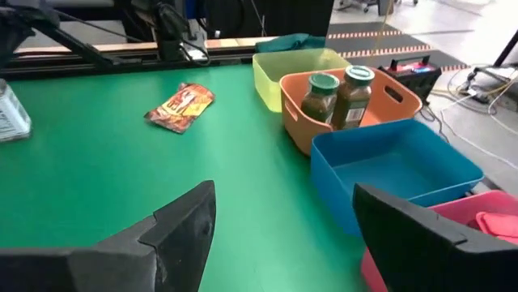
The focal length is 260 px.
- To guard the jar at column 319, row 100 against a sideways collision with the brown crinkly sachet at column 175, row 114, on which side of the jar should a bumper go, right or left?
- Left
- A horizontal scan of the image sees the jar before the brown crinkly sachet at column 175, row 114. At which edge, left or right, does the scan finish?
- Left
